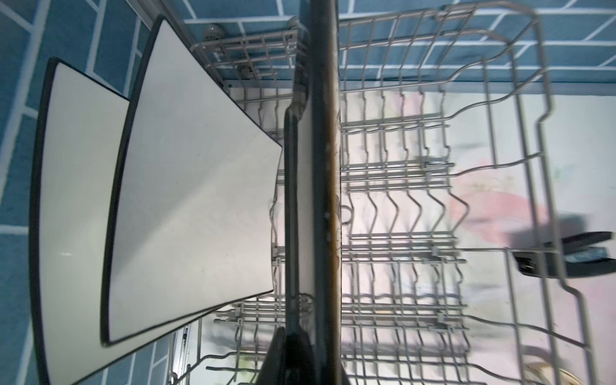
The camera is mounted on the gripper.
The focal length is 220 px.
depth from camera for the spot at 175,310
18.1 cm
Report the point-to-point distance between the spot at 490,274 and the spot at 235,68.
48.8 cm
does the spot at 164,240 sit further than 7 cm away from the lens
yep
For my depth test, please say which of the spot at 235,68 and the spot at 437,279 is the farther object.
the spot at 235,68
